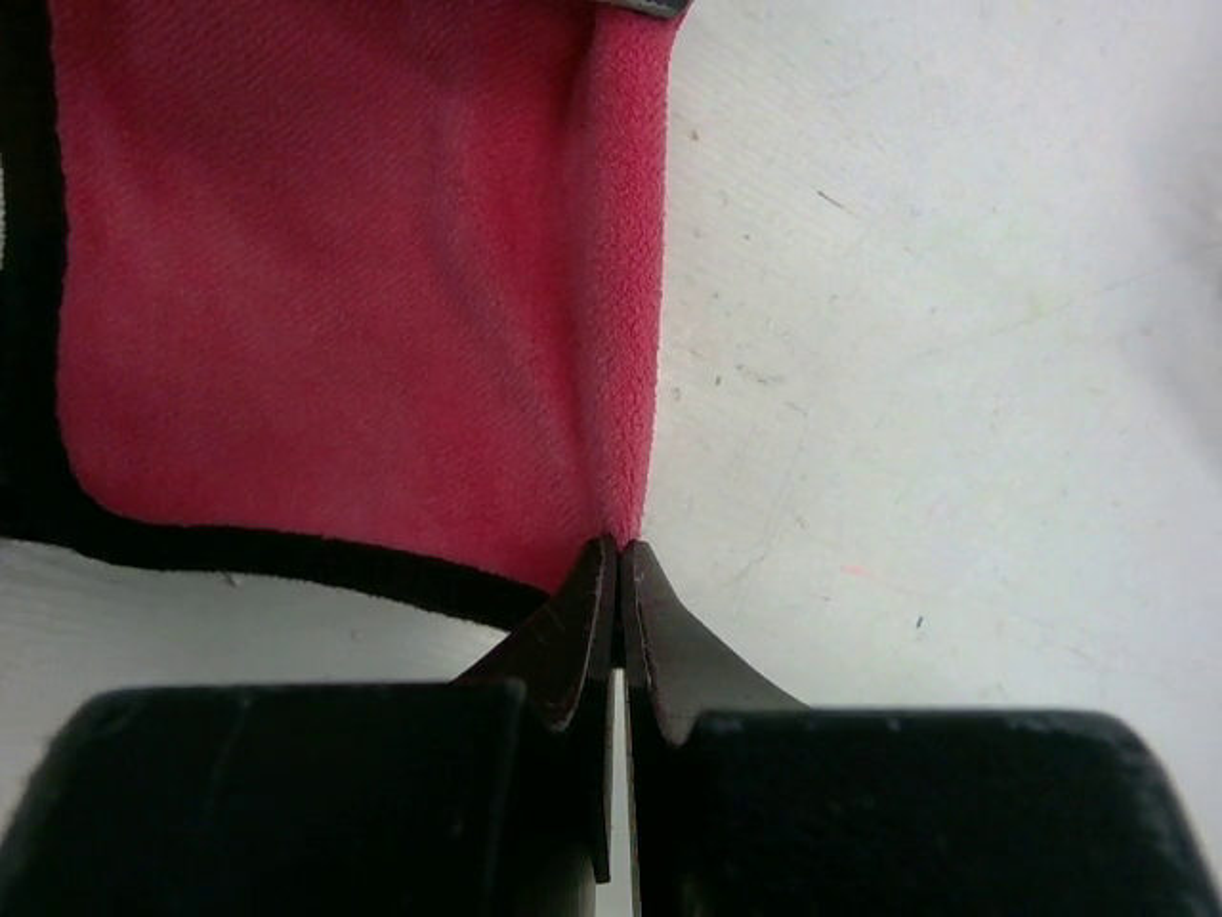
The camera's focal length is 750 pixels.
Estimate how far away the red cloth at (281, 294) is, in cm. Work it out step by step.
True size ~ 12.2 cm
Endpoints: (65, 294), (659, 294)
Size in the image = 659 - 65 = 594 px
Depth = focal length * true size / size in the image = 750 * 12.2 / 594 = 15.4 cm
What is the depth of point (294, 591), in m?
0.180
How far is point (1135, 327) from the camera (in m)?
0.279
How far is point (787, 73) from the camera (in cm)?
21.5
